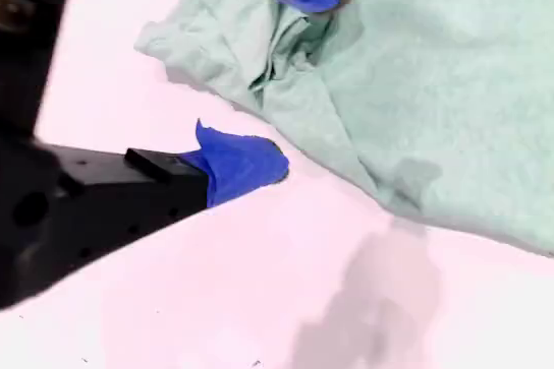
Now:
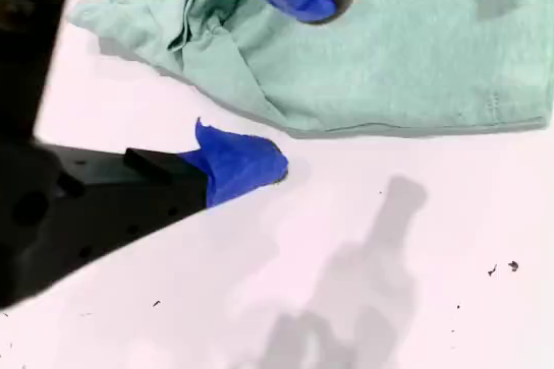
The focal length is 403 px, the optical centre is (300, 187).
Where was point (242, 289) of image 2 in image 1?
[356, 368]
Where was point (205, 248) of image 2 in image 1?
[300, 313]
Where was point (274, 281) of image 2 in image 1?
[399, 363]
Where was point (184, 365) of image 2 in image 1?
out of view
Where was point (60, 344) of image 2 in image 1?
out of view
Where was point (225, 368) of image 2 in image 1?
out of view
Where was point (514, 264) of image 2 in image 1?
out of view
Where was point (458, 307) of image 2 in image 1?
out of view
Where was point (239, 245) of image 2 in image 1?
[346, 313]
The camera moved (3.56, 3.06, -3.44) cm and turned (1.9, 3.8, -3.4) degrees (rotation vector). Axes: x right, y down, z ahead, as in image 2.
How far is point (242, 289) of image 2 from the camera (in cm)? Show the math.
Same point in image 1: (356, 368)
Lens distortion: small
Corrected for the turn = (356, 368) rotated by (-1.9, -3.8, 3.4) degrees = (318, 385)
Disparity in y = 385 - 289 = 96 px
Pixels from centre = 385 - 187 = 198 px
Depth = (focal length * move down - pixels from centre * move ahead) / disparity = (403 * 3.06 - 198 * (-3.44)) / 96 = (1233.18 - (-681.12)) / 96 = 1914.3 / 96 = 19.9 cm
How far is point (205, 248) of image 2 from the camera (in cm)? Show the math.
Same point in image 1: (300, 313)
Lens distortion: small
Corrected for the turn = (300, 313) rotated by (-1.9, -3.8, 3.4) degrees = (265, 327)
Disparity in y = 327 - 248 = 79 px
Pixels from centre = 327 - 187 = 140 px
Depth = (focal length * move down - pixels from centre * move ahead) / disparity = (403 * 3.06 - 140 * (-3.44)) / 79 = (1233.18 - (-481.6)) / 79 = 1714.78 / 79 = 21.7 cm
